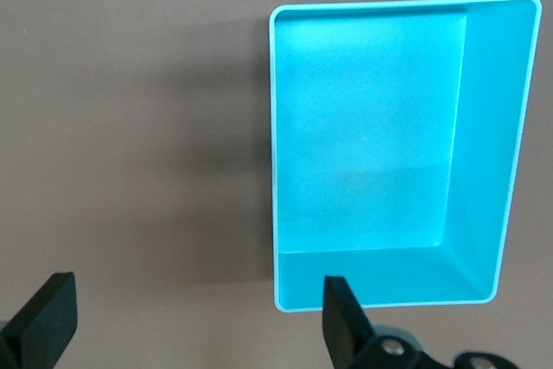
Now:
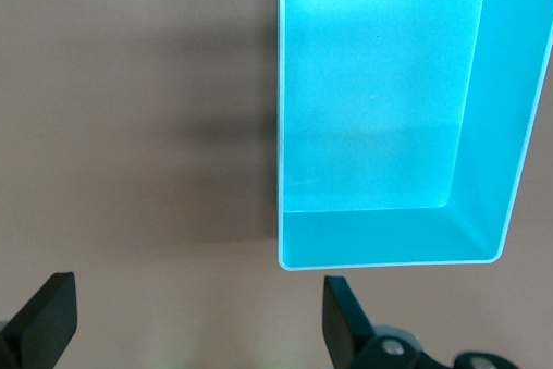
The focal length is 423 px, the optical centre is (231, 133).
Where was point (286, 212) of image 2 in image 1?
[282, 253]
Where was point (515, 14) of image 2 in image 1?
[493, 61]
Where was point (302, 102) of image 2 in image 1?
[295, 145]
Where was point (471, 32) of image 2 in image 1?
[455, 77]
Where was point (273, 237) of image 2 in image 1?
[270, 279]
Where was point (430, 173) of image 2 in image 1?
[422, 213]
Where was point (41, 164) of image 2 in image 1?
[42, 207]
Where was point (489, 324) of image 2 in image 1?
hidden
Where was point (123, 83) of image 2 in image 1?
[123, 128]
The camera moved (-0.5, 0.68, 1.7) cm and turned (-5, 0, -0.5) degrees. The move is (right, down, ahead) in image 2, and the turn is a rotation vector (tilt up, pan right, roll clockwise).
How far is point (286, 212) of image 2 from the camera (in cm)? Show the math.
Match in image 1: (282, 253)
Lens distortion: small
Without the rotation = (282, 253) rotated by (5, 0, 0.5) degrees = (280, 214)
Shift in x = 280 - 286 = -6 px, too small to triangulate
Depth ≈ 53.9 cm
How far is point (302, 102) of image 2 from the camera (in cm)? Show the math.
Match in image 1: (295, 145)
Lens distortion: small
Without the rotation = (295, 145) rotated by (5, 0, 0.5) degrees = (295, 109)
Shift in x = 295 - 302 = -7 px, too small to triangulate
Depth ≈ 48.9 cm
